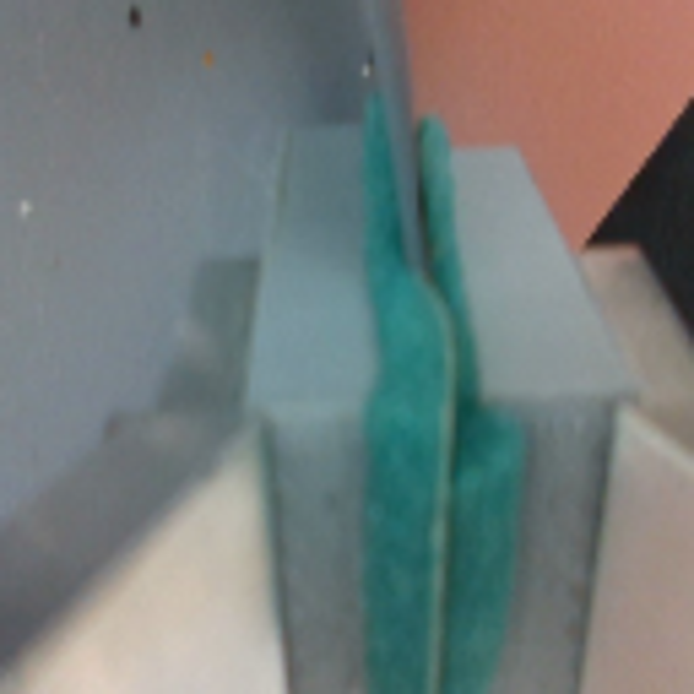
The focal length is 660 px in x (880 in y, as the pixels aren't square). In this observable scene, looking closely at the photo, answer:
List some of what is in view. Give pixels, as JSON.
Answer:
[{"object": "stove", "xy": [664, 203]}]

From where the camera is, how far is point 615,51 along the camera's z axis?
0.142 metres

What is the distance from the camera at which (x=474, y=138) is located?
0.486ft

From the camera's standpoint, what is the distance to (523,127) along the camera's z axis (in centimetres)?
14.8

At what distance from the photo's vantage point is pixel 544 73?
14.4 centimetres

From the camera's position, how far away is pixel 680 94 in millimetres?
145

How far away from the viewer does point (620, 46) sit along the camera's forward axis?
141 millimetres

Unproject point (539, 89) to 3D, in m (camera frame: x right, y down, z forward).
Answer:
(0.042, -0.043, 0.145)

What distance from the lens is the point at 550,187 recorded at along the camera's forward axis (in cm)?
15.2

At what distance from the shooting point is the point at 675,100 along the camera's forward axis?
0.477 feet
